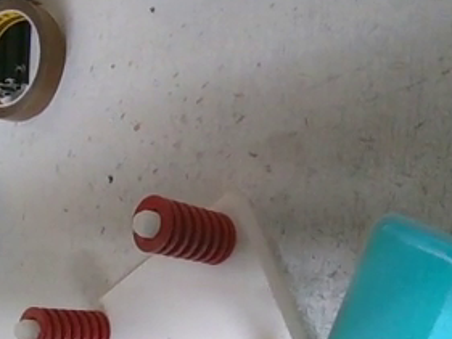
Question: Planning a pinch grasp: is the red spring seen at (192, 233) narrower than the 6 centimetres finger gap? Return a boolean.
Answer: true

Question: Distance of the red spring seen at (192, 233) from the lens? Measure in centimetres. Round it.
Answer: 32 centimetres

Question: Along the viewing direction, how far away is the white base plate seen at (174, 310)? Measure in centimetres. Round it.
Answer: 37 centimetres

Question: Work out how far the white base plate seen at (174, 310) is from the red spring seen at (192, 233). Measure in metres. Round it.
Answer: 0.07 metres

